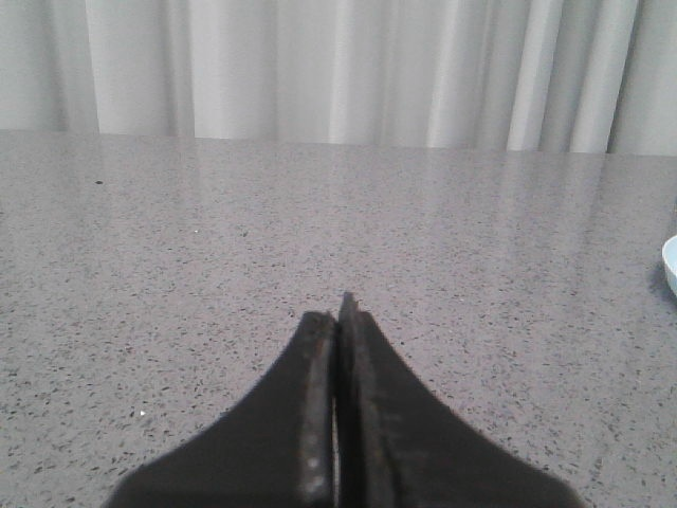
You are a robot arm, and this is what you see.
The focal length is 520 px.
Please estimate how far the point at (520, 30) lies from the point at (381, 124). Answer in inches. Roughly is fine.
Estimated: 8in.
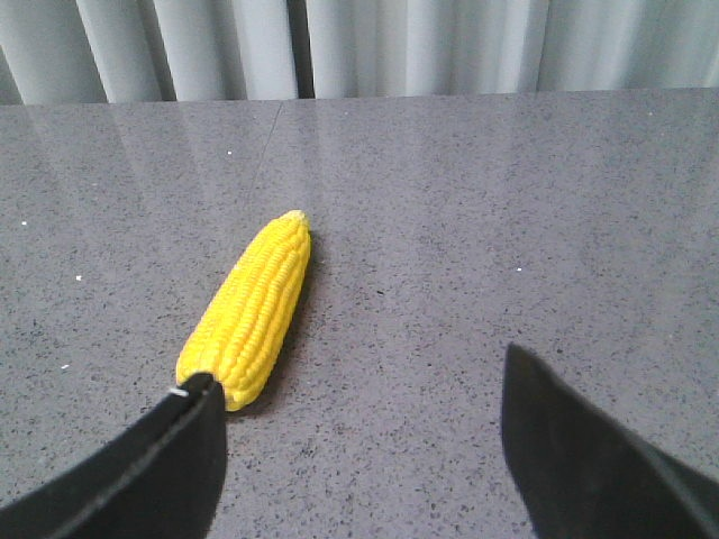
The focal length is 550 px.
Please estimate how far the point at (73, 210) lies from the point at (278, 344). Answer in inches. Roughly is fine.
Estimated: 11in.
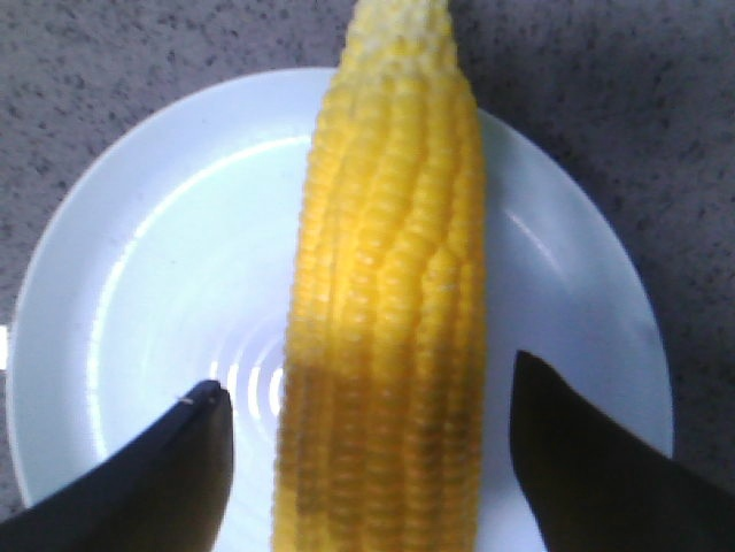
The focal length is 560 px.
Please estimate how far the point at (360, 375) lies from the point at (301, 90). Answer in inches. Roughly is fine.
Estimated: 3in.
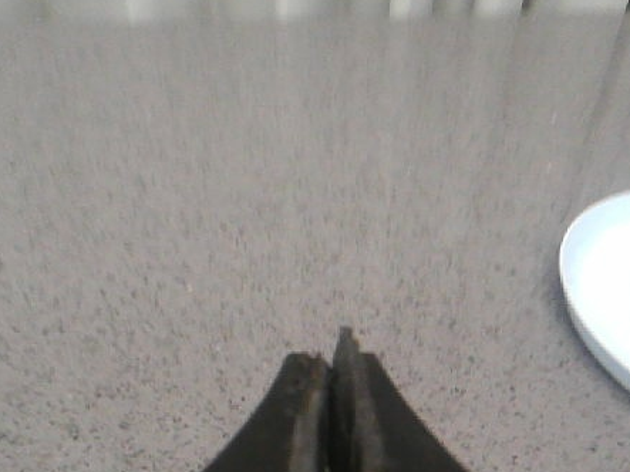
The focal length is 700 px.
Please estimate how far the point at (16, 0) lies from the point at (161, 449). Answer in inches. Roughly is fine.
Estimated: 19in.
